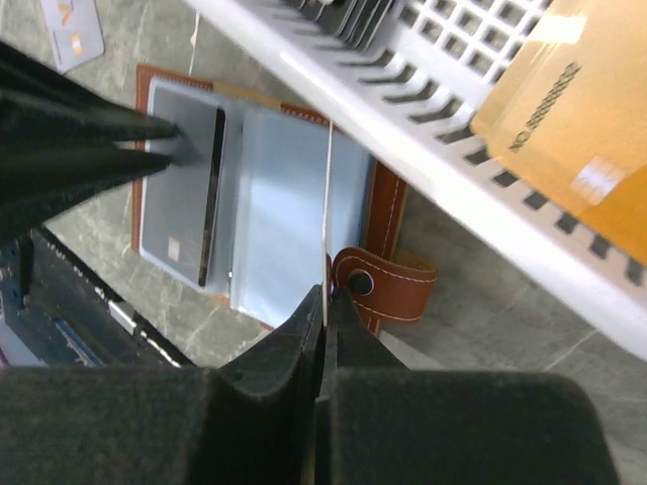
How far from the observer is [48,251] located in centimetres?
34.1

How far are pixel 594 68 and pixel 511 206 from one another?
1.58 inches

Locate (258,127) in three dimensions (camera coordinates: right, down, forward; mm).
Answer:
(-26, -47, 180)

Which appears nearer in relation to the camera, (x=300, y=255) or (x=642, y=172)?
(x=642, y=172)

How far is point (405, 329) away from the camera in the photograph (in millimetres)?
169

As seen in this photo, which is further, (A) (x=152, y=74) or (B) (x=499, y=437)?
(A) (x=152, y=74)

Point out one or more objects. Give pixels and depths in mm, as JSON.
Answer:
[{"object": "orange-gold credit card", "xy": [620, 132], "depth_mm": 101}, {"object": "white basket", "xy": [518, 243], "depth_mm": 97}]

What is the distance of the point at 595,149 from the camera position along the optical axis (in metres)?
0.105

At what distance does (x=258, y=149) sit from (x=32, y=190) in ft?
0.263

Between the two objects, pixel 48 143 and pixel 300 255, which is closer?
pixel 48 143

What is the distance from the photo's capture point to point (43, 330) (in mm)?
372

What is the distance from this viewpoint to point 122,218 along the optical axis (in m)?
0.271

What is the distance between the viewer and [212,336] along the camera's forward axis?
245 millimetres

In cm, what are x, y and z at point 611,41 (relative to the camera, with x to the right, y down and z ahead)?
(6.8, -4.7, 9.8)

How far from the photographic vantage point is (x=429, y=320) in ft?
0.533

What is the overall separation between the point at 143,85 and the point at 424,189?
0.182 meters

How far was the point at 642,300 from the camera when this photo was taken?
8.9 cm

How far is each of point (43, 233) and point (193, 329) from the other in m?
0.171
